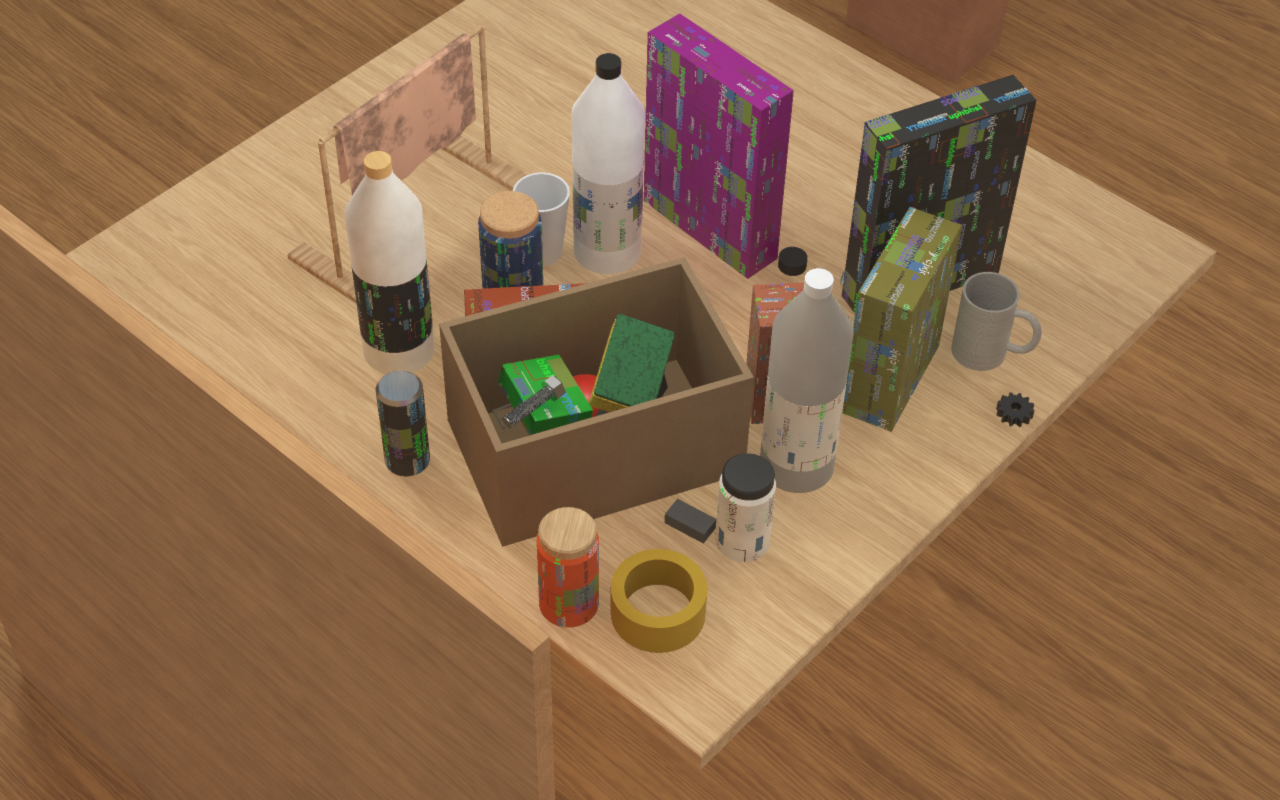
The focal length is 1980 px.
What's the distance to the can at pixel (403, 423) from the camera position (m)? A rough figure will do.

about 2.2 meters

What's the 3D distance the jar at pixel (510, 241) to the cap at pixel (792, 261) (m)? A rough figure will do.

about 0.4 meters

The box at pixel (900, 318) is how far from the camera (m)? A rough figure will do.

about 2.2 meters

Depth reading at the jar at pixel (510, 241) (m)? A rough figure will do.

about 2.4 meters

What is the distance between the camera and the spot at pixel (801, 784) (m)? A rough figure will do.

about 2.9 meters

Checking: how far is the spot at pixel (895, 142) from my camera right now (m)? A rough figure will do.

about 2.3 meters

